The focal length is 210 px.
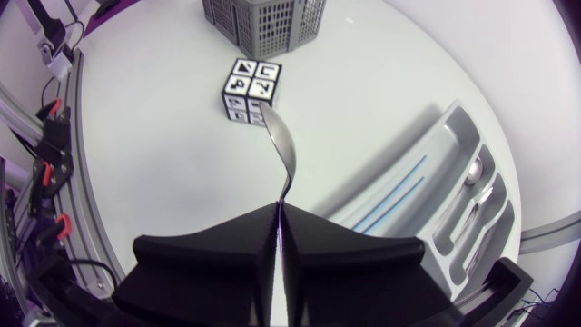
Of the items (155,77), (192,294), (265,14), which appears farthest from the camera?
(155,77)

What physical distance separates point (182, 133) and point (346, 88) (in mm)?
257

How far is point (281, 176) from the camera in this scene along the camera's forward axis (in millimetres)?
251

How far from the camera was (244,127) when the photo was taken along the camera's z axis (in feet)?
0.891

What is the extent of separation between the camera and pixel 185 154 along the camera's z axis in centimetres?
25.2

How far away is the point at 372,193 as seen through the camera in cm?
20.6

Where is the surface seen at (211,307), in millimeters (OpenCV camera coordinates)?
(-15, 32, 32)

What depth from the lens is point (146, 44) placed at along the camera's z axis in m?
0.333

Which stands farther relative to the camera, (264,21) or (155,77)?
(155,77)

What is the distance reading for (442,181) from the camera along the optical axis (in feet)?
0.827

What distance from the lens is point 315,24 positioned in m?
0.308

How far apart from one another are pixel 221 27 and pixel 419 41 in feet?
1.641

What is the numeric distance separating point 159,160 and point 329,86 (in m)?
0.274

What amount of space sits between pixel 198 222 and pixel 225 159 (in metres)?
0.086

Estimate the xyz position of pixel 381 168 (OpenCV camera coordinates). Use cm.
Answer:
(13.8, 2.1, 26.4)

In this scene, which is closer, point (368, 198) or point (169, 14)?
point (368, 198)

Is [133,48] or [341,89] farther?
[133,48]

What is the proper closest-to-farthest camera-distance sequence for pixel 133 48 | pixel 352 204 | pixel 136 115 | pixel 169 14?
pixel 352 204, pixel 136 115, pixel 133 48, pixel 169 14

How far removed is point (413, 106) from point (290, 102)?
0.737 feet

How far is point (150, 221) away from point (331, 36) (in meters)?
0.443

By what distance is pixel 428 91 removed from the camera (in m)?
0.333

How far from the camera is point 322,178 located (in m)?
0.253

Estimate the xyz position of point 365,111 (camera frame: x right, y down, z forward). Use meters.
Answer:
(0.128, -0.064, 0.296)
